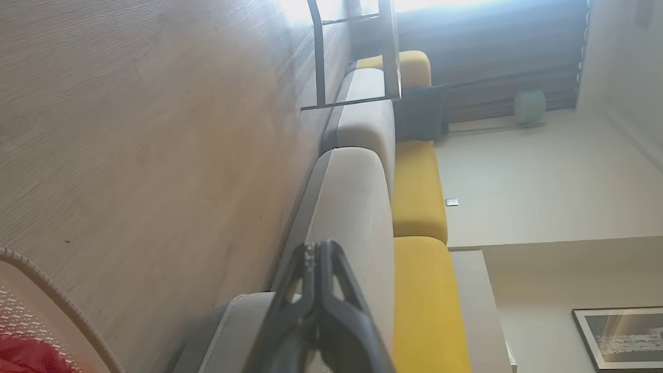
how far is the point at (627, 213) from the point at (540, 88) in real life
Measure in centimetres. The distance is about 151.6 cm.
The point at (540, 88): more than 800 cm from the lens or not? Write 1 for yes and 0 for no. 0
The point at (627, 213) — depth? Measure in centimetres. The camera is 264.9 cm from the point at (627, 213).
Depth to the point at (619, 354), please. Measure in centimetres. The camera is 228.4 cm from the point at (619, 354).
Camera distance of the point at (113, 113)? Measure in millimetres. Looks like 663 mm.
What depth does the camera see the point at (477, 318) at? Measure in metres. About 2.157 m.
